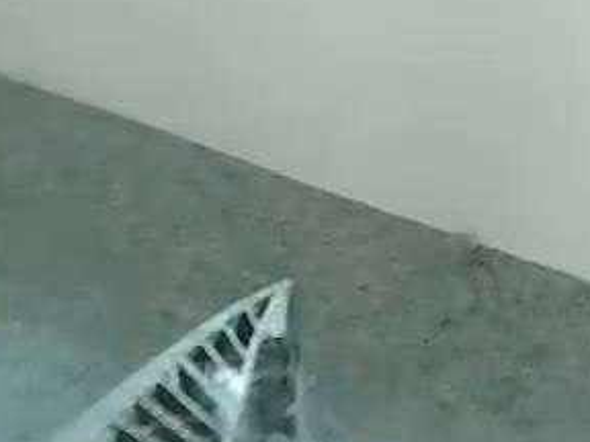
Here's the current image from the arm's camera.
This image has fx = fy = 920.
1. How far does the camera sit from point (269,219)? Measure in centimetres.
About 40.5 centimetres.
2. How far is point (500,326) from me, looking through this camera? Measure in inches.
About 13.8 inches.
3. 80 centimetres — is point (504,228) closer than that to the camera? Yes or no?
Yes.
